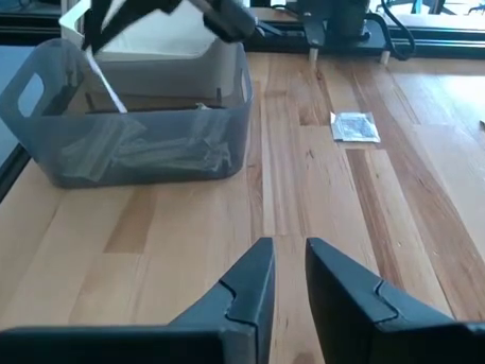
| the grey bin located at (x=175, y=141) from gripper fingertips | 20.6 cm. |
